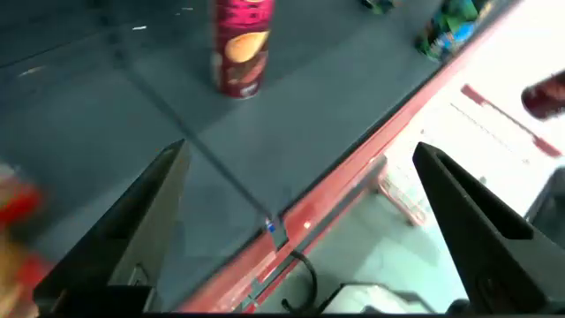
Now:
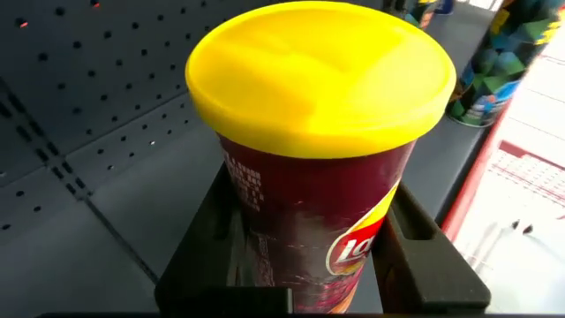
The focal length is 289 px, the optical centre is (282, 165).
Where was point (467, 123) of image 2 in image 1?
[429, 56]
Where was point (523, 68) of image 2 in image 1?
[477, 15]
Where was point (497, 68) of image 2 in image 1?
[458, 11]
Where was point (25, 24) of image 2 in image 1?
out of view
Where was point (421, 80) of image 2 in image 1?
out of view
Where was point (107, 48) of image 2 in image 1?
out of view
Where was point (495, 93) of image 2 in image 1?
[453, 32]
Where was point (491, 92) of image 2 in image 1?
[450, 29]
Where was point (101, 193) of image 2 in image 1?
[134, 69]
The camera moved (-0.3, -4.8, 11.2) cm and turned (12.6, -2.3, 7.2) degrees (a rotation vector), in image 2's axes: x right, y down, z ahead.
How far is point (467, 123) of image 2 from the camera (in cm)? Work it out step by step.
Same point in image 1: (429, 56)
Lens distortion: small
With the camera's turn undone = (429, 56) rotated by (-12.6, 2.3, -7.2) degrees = (424, 105)
Shift in x = 424 - 467 = -43 px
Pixels from centre = 424 - 282 = 142 px
Depth = (focal length * move right - pixels from centre * move ahead) / shift = (289 * (-0.3) - 142 * 11.2) / (-43) = (-86.7 - 1590.4) / (-43) = -1677.1 / (-43) = 39.0 cm
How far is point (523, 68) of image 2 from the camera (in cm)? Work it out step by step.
Same point in image 1: (477, 15)
Lens distortion: small
With the camera's turn undone = (477, 15) rotated by (-12.6, 2.3, -7.2) degrees = (460, 64)
Shift in x = 460 - 523 = -63 px
Pixels from centre = 460 - 282 = 178 px
Depth = (focal length * move right - pixels from centre * move ahead) / shift = (289 * (-0.3) - 178 * 11.2) / (-63) = (-86.7 - 1993.6) / (-63) = -2080.3 / (-63) = 33.0 cm
